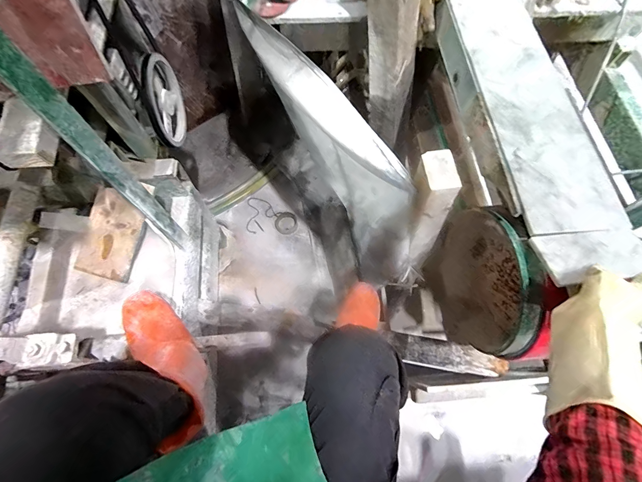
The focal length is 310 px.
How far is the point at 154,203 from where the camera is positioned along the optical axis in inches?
25.59

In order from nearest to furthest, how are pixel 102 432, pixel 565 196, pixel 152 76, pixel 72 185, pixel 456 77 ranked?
1. pixel 102 432
2. pixel 565 196
3. pixel 456 77
4. pixel 152 76
5. pixel 72 185

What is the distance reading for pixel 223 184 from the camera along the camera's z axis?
135.2 centimetres

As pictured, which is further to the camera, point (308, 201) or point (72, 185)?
point (308, 201)

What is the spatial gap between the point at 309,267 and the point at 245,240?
28.0cm

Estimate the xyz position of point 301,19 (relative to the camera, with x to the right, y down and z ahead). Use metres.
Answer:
(-0.046, -0.505, 0.718)

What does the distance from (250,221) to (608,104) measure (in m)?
1.258

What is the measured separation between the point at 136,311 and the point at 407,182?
565mm

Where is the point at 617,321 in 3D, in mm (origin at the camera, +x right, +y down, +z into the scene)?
(810, 220, 859)

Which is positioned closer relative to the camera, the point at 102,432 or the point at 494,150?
the point at 102,432

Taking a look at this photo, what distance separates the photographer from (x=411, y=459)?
39.58 inches

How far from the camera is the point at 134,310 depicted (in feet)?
1.955

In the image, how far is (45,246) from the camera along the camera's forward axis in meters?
0.761

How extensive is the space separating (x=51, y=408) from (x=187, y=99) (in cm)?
126.0

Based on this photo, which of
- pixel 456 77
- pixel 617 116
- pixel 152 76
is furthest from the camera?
pixel 617 116

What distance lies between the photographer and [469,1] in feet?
2.118

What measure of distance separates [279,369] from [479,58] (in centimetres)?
99.7

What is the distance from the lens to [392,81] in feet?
2.442

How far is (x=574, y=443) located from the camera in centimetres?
25.2

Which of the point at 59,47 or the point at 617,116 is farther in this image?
the point at 617,116

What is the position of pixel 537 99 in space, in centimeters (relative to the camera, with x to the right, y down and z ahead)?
(37.2, -24.3, 54.0)

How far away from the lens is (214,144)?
1405mm

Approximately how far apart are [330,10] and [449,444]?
1.244 m
